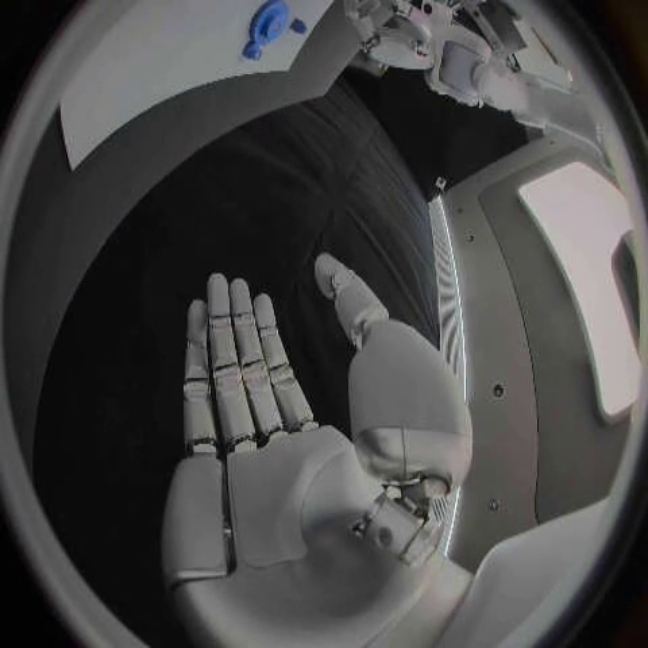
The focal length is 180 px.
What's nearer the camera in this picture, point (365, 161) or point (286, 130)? point (286, 130)
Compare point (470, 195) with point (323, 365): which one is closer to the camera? point (323, 365)
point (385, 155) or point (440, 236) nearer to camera point (385, 155)
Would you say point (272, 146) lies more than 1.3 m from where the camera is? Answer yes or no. No
